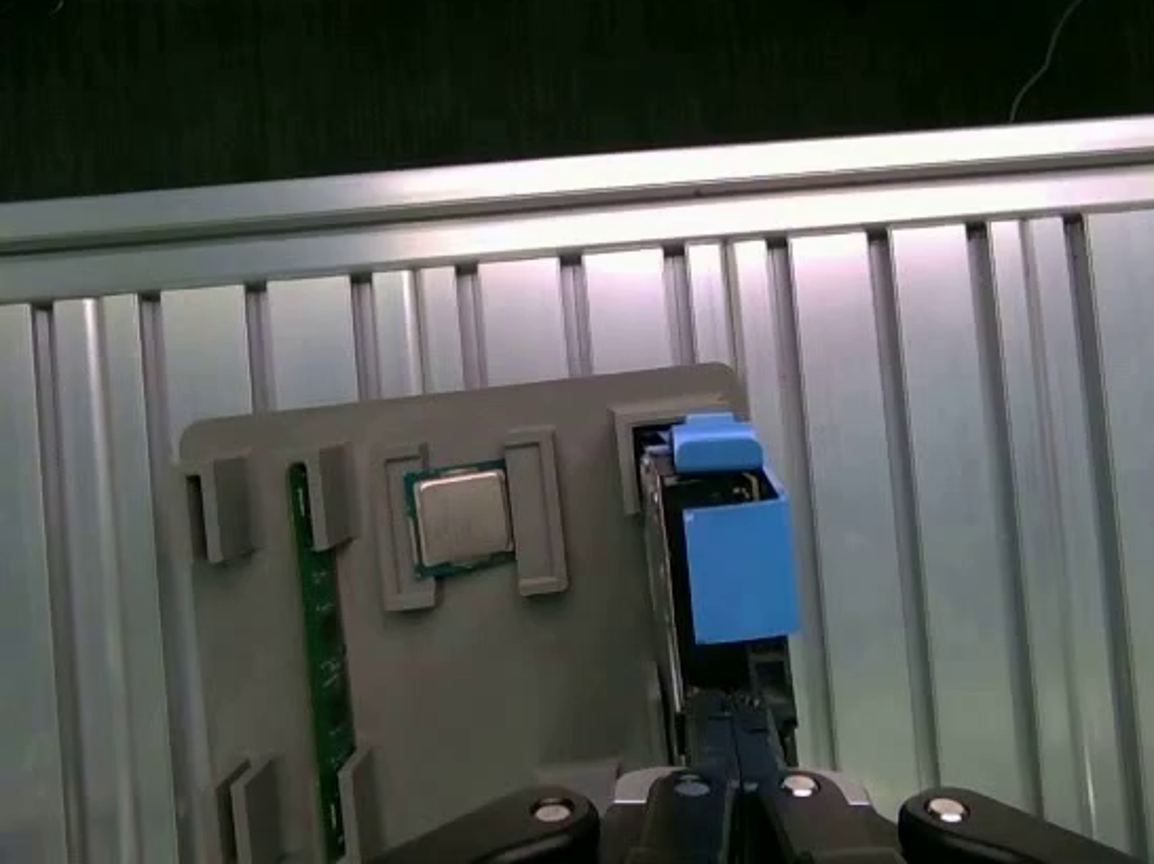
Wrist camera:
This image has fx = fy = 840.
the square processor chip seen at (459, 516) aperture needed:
3 cm
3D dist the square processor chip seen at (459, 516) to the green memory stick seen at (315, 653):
7 cm
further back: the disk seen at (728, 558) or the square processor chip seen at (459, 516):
the square processor chip
